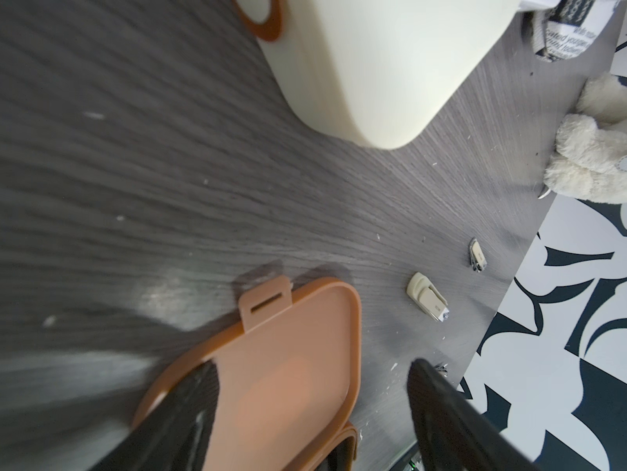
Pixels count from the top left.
Question: What's the camera depth reading for the closed cream case at (x=373, y=61) (millimetres)? Just the number.
Answer: 60

Question: Tell me: the surface at (x=603, y=262) or the surface at (x=152, y=108), which is nearer the camera?
Answer: surface at (x=152, y=108)

Question: What's the distance to the surface at (x=243, y=19) from the camera position (millimetres)? Just the number.
Answer: 61

Question: Tell me the distance from the viewpoint to the surface at (x=327, y=303). (in millimetres) Just the number.
Answer: 127

Question: between the surface at (x=187, y=39) and the surface at (x=457, y=382) which is further from camera
Answer: surface at (x=457, y=382)

Question: If I'm looking through this camera, how far away is the surface at (x=555, y=147) (millimetres)? Just the number.
Answer: 390

